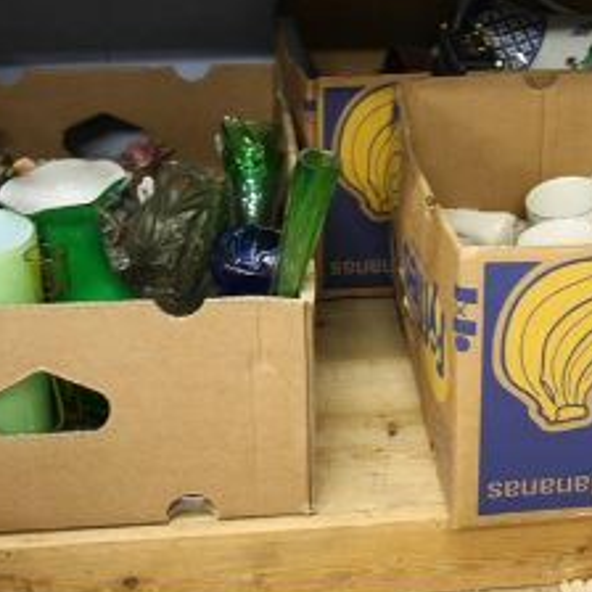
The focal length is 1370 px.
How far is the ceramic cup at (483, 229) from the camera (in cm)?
130.6
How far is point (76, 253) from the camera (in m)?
1.093
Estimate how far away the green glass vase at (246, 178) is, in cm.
121.9
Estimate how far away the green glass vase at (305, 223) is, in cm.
105.5
